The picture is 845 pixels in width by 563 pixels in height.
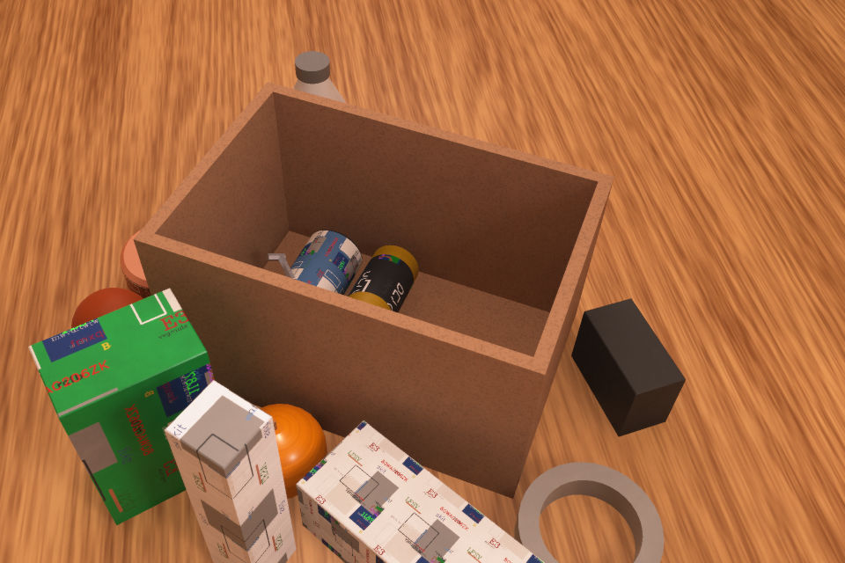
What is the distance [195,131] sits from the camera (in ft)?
3.065

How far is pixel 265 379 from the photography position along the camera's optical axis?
670 mm

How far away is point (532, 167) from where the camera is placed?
666 mm

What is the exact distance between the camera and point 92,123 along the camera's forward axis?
3.072 ft

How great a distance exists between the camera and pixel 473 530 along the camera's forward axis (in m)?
0.572

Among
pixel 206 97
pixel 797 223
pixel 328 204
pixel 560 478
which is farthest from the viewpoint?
pixel 206 97

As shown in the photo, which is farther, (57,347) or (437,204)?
(437,204)

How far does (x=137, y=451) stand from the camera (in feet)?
1.928

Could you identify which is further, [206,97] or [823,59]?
[823,59]

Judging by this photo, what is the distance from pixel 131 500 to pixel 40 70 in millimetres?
600

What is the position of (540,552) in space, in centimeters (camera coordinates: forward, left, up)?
(60.9, -8.4, -19.4)

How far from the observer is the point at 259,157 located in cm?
72.4

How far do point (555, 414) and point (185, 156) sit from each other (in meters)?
0.482

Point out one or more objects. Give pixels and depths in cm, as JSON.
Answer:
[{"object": "box", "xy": [233, 477], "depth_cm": 47.9}]

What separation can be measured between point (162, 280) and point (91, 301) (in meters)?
0.108

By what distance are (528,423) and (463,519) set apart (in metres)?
0.079

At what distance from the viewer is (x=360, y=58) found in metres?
1.035

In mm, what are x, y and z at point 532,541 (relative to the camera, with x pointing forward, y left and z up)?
(614, -80, -188)
